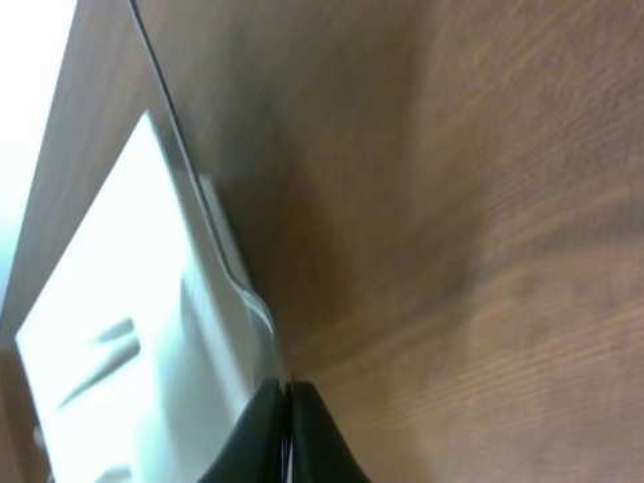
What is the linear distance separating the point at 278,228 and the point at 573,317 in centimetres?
14.5

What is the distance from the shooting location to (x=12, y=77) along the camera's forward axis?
434 mm

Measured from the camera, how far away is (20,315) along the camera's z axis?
0.71 metres

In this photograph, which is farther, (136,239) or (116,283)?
(116,283)

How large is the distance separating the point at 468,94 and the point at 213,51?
168 mm

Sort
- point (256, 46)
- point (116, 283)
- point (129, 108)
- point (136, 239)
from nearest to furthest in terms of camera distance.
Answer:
1. point (256, 46)
2. point (136, 239)
3. point (116, 283)
4. point (129, 108)

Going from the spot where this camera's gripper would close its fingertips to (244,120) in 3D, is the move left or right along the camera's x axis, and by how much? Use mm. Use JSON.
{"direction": "left", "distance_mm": 37}

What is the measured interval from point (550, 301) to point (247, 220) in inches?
6.45

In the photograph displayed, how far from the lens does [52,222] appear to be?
52.1 centimetres

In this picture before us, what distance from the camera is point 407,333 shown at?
19.5cm

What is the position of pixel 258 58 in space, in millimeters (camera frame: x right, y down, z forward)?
(-36, -102, 238)

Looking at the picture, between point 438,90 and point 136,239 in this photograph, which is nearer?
point 438,90

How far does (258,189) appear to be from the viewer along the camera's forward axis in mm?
249

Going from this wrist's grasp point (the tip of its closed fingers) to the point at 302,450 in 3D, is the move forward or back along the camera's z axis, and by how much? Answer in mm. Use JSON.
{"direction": "back", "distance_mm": 31}

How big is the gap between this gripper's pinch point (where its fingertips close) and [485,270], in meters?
0.10

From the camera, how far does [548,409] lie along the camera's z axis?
160mm

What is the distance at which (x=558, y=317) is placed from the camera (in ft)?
0.51

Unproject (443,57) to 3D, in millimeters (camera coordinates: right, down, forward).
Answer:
(46, -71, 170)

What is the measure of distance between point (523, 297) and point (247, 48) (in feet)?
0.62

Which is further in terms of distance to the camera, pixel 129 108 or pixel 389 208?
pixel 129 108

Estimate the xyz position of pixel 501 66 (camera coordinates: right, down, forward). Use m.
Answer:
(0.062, -0.061, 0.157)

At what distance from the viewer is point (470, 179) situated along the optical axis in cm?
16.9

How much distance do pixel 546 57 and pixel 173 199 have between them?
7.06 inches

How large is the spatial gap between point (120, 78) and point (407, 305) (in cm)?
31.1

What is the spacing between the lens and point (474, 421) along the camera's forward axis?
0.18 meters

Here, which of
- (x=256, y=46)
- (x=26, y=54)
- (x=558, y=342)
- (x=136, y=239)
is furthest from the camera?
(x=26, y=54)

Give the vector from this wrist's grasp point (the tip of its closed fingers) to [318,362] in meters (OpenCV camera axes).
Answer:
(0.007, 0.030, 0.138)
